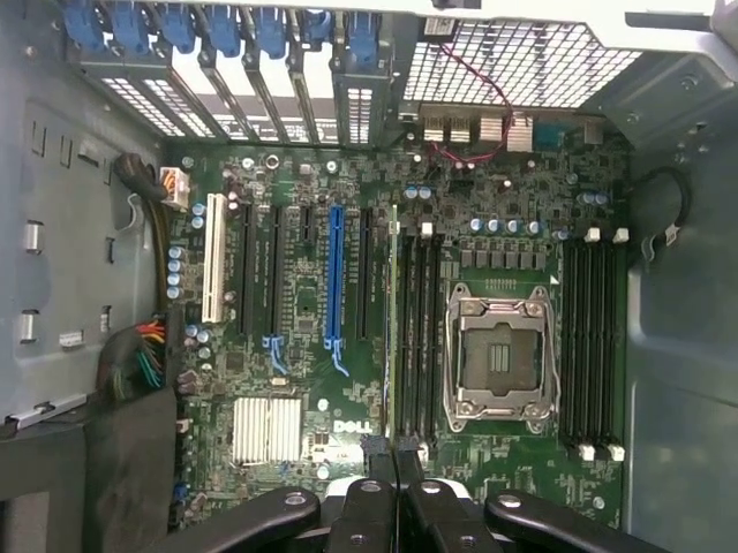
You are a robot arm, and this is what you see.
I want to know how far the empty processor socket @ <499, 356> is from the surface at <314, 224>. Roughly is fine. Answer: 0.16 m
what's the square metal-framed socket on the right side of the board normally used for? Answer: it's used to hold the computer's processor and connect it to the board.
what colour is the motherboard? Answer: the motherboard is green.
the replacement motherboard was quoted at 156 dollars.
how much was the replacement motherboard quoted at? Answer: it was quoted at 156 dollars.
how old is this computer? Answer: can't tell from the photo
